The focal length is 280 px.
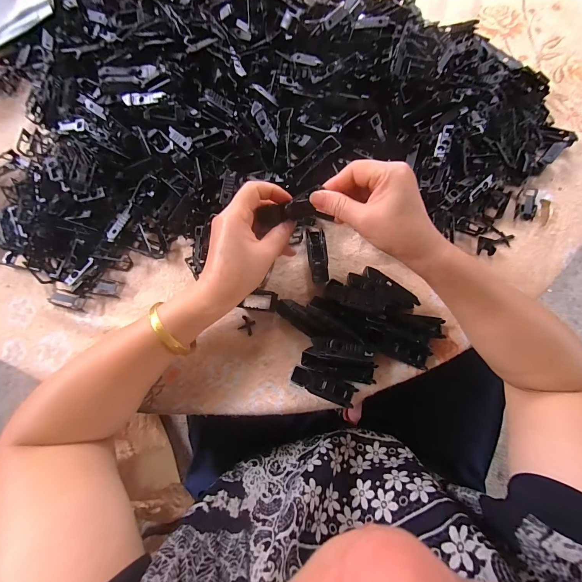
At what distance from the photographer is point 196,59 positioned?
0.352 m

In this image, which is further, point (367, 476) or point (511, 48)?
point (511, 48)

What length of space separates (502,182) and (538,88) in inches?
5.11

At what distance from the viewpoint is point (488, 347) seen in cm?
27.0

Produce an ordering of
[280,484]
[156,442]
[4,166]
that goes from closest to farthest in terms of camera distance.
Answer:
1. [280,484]
2. [4,166]
3. [156,442]

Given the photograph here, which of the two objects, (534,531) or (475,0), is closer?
(534,531)

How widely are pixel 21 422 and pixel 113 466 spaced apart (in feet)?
0.277

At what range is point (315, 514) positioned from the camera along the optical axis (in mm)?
249

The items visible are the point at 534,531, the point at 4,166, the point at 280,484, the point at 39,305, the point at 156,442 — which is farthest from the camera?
the point at 156,442

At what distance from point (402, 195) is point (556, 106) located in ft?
1.134

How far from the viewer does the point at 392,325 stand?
0.926ft

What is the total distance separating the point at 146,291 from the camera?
0.327m

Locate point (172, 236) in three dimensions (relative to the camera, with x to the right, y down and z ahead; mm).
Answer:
(-144, -67, 338)

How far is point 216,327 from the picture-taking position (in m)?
0.309

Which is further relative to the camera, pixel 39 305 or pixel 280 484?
pixel 39 305

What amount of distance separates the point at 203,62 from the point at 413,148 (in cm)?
28.9

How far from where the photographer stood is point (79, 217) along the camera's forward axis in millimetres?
318

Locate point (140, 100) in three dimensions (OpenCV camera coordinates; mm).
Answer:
(-184, -234, 338)

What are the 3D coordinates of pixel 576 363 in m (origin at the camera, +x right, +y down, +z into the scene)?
(0.259, 0.066, 0.246)

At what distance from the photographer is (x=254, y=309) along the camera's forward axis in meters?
0.316

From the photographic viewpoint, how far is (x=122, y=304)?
323 millimetres

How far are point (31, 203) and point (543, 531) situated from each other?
1.826 feet

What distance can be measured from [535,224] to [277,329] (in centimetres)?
32.6
